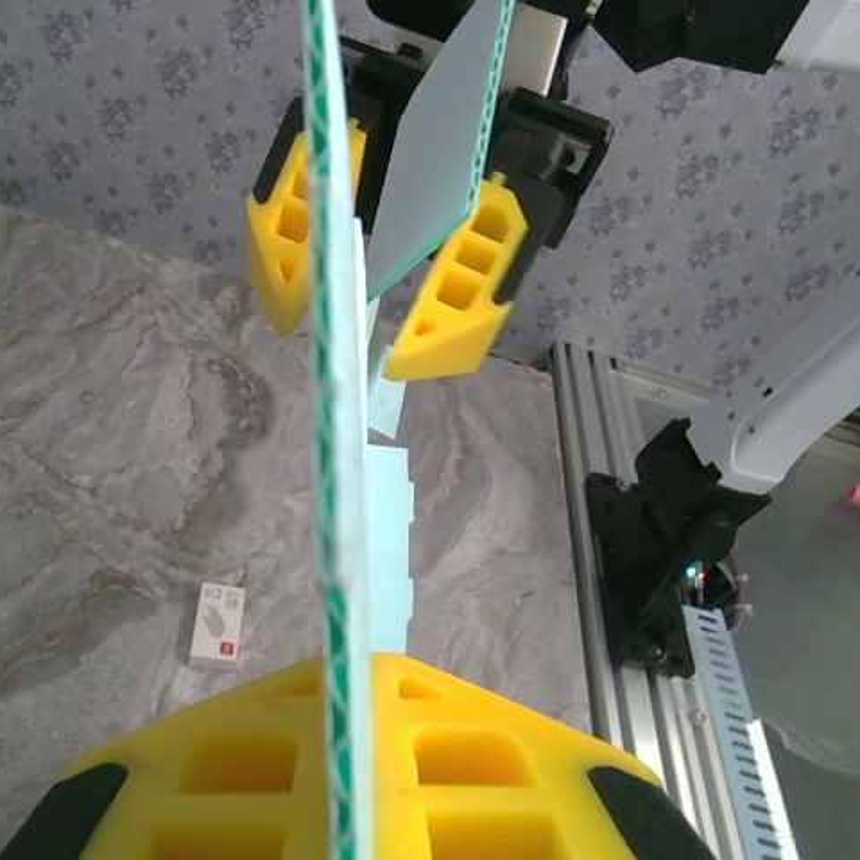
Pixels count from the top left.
Q1. Locate any sheet and estimate the distance from the camera (cm).
A1. x=341, y=448, 5.6 cm

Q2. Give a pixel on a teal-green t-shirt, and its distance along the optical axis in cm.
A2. I'd need a view that shows the teal-green t-shirt, and this one doesn't.

